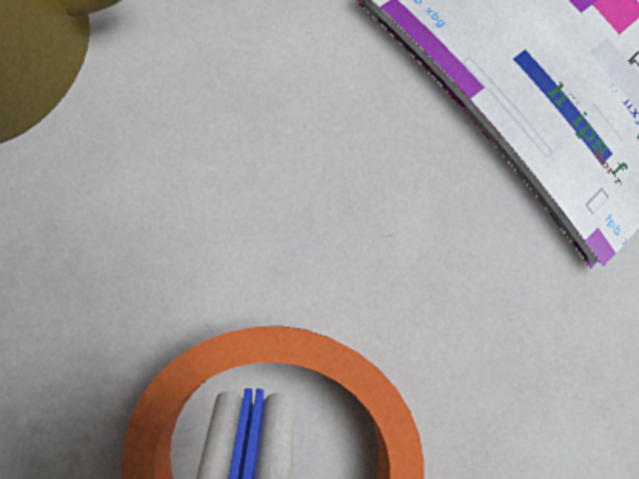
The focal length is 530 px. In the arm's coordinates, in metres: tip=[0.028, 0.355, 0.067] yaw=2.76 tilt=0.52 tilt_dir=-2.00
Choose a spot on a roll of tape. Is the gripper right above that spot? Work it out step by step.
Roll of tape: at (296, 348)
Going straight down, the gripper lands at: (272, 377)
Offset right in the picture: about 0.008 m
Offset up in the picture: about 0.012 m
Picture right, in the arm's axes = (cos(yaw), sin(yaw)) = (cos(2.76), sin(2.76)) = (-0.928, 0.372)
Picture up, in the arm's axes = (-sin(yaw), cos(yaw)) = (-0.372, -0.928)
Move = offset right * picture right + offset up * picture up = 0.008 * (-0.928, 0.372) + 0.012 * (-0.372, -0.928) = (-0.012, -0.008) m
Goal = tip + move = (0.028, 0.355) + (-0.012, -0.008) = (0.016, 0.347) m
Distance to move = sqrt((-0.012)^2 + (-0.008)^2) = 0.014 m
Lined up (within 0.02 m)? 0.014 < 0.02, so yes
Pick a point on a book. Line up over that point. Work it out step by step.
Book: at (582, 46)
Going straight down, the gripper lands at: (272, 377)
Offset right in the picture: about 0.123 m
Offset up in the picture: about 0.134 m
Picture right, in the arm's axes = (cos(yaw), sin(yaw)) = (cos(2.76), sin(2.76)) = (-0.928, 0.372)
Picture up, in the arm's axes = (-sin(yaw), cos(yaw)) = (-0.372, -0.928)
Move = offset right * picture right + offset up * picture up = 0.123 * (-0.928, 0.372) + 0.134 * (-0.372, -0.928) = (-0.164, -0.079) m
Goal = tip + move = (0.028, 0.355) + (-0.164, -0.079) = (-0.136, 0.276) m
Distance to move = sqrt((-0.164)^2 + (-0.079)^2) = 0.182 m
Lined up to begin with (within 0.02 m)? 0.182 >= 0.02, so no
